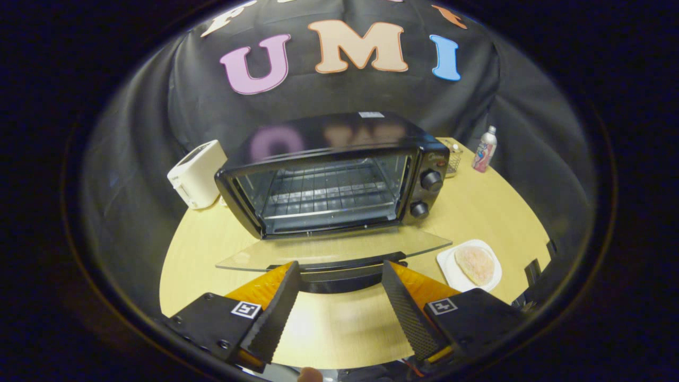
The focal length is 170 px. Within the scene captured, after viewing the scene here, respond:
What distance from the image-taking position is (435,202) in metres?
0.375

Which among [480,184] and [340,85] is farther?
[340,85]

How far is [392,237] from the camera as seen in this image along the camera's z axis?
0.316 metres

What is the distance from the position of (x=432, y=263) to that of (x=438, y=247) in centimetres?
4.2

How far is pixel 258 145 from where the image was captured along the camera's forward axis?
247 mm

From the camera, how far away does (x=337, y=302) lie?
229 mm

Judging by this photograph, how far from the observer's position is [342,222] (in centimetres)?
30.9

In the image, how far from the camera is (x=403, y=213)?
0.972 feet

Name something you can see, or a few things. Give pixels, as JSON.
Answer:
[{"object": "toaster oven", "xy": [334, 175]}]

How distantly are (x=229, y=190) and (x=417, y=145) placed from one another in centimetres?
27.0

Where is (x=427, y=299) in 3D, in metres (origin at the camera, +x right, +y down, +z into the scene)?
(0.048, 0.066, 0.074)

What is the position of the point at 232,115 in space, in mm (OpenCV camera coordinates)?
(-461, -392, 532)

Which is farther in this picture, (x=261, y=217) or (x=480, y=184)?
(x=480, y=184)

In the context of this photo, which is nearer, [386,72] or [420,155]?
[420,155]

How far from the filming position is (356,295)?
0.236m

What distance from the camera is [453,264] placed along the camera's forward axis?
0.808ft

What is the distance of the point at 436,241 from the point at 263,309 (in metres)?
0.322

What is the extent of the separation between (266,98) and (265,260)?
0.633m
